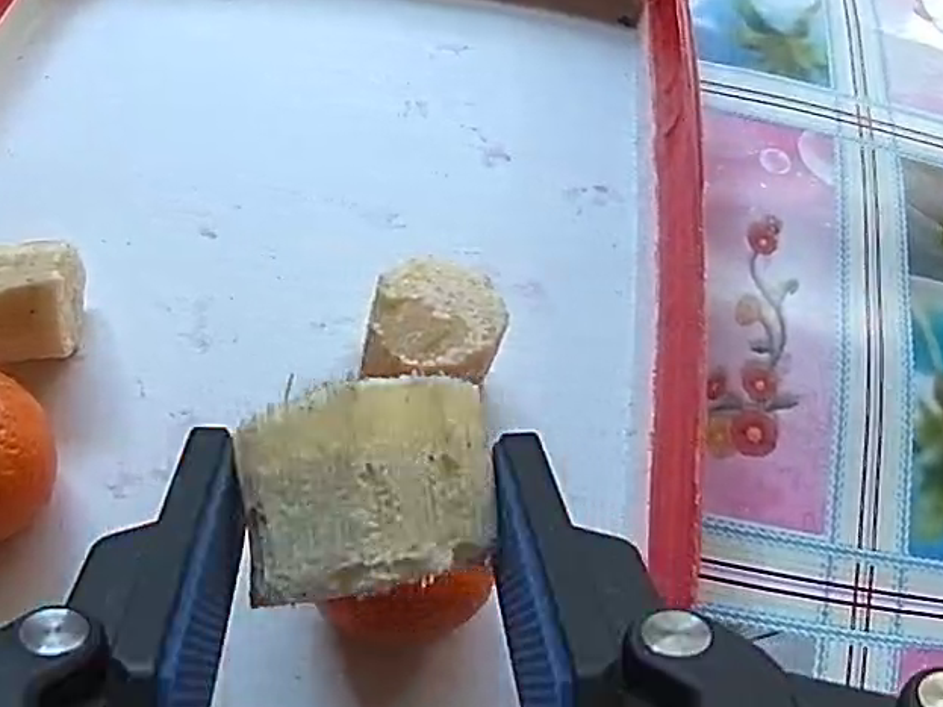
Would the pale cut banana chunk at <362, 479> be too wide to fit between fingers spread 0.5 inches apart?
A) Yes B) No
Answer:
A
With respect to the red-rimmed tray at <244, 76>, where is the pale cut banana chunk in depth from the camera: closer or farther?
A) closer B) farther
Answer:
A
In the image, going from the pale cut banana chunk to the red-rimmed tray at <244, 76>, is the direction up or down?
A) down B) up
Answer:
B
